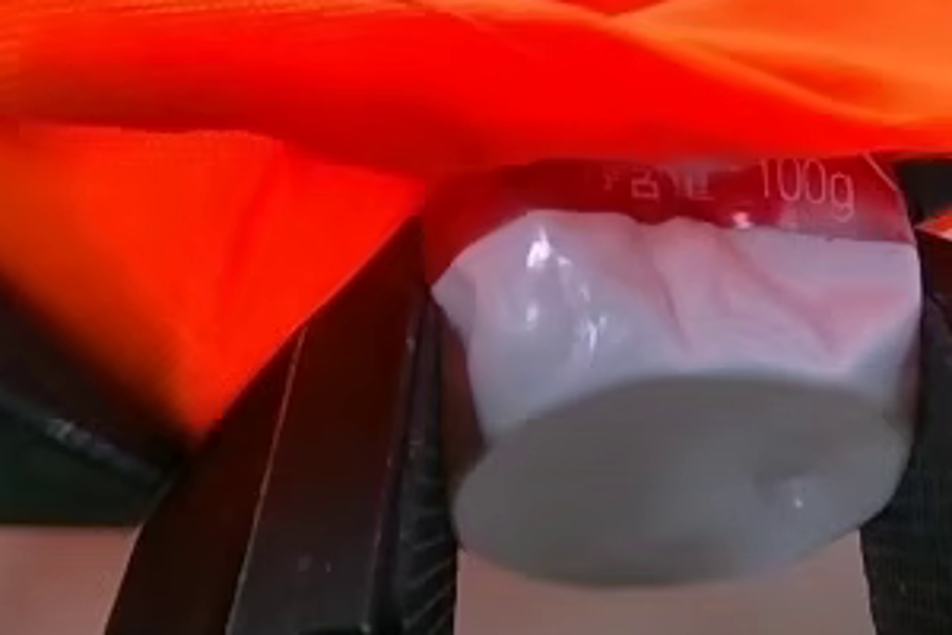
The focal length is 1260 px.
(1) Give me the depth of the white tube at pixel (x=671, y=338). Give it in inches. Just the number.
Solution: 2.7
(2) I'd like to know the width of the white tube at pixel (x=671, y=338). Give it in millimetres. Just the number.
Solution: 26
